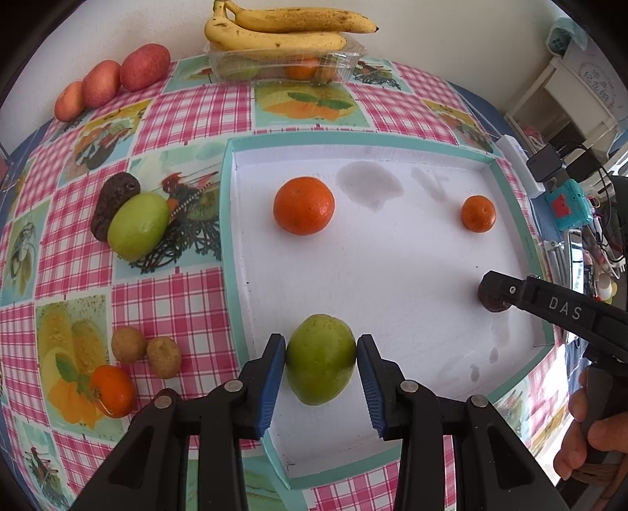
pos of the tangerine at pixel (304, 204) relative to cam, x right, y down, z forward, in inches (-0.3, -1.7, 5.4)
